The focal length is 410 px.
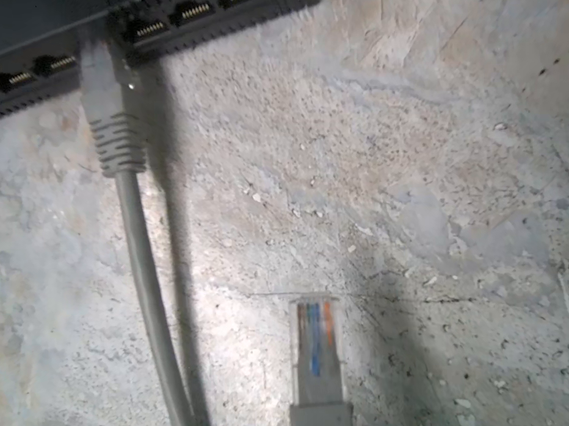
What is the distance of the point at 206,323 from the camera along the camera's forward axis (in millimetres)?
128

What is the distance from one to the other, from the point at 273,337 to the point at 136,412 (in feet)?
0.17

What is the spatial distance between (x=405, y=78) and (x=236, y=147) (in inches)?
2.09

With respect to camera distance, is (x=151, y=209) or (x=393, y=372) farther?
(x=151, y=209)

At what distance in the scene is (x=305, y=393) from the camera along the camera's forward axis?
83 millimetres

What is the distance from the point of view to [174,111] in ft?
0.45

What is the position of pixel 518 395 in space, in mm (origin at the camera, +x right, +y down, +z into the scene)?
(65, 47, 105)

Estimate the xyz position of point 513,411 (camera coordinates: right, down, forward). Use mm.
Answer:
(63, 52, 105)

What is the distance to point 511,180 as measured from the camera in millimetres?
110

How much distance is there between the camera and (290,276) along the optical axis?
0.403 ft

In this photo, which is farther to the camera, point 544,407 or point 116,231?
point 116,231

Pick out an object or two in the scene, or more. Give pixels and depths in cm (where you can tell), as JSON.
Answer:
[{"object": "counter", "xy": [544, 205], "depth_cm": 10.7}, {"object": "plug", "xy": [315, 349]}]

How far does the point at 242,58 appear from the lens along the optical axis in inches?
5.17

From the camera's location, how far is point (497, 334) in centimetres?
10.8

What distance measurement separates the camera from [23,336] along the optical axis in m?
0.14

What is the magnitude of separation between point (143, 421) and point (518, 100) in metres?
0.14

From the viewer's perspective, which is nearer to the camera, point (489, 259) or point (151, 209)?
point (489, 259)

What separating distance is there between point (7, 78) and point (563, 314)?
0.570 ft
